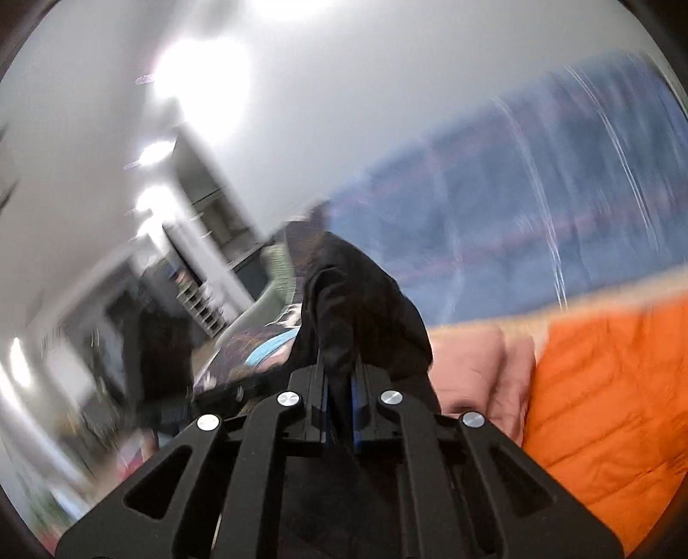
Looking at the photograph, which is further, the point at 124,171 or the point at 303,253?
the point at 124,171

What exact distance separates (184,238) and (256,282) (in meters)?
1.160

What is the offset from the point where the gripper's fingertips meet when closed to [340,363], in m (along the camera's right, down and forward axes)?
(-0.001, -0.004, -0.031)

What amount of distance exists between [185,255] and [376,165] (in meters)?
3.173

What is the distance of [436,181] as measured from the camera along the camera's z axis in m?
0.781

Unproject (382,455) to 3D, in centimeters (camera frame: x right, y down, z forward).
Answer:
(1.3, 5.4, 6.8)

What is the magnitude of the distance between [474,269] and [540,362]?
488 mm

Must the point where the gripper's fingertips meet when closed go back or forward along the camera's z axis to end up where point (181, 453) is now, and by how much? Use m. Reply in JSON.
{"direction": "back", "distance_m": 0.077}

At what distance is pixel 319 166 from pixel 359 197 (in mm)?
384

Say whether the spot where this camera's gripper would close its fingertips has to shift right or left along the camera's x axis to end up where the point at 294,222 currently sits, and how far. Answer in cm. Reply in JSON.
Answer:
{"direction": "left", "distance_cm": 24.0}

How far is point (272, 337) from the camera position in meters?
1.051

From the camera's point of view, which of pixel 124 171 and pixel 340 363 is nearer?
pixel 340 363

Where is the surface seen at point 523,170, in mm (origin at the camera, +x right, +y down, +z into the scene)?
(517, -308, 564)

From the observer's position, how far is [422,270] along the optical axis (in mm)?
844

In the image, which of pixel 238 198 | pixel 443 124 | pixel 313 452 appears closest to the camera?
pixel 313 452

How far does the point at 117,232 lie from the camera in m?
2.825

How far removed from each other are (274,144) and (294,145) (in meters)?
0.158

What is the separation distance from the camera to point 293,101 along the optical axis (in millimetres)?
1113

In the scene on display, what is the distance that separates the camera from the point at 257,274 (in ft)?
10.823

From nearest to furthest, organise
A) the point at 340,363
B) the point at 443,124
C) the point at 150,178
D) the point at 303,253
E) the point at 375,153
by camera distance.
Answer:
the point at 340,363 < the point at 443,124 < the point at 375,153 < the point at 303,253 < the point at 150,178

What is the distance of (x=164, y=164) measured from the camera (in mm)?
2388

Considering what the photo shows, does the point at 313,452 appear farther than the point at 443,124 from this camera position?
No

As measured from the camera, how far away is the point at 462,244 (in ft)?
2.425

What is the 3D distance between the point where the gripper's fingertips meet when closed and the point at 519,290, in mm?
618

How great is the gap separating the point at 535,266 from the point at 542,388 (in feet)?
1.478

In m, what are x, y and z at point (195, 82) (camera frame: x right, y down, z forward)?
(-1.065, -1.470, 1.329)

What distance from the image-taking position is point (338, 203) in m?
1.109
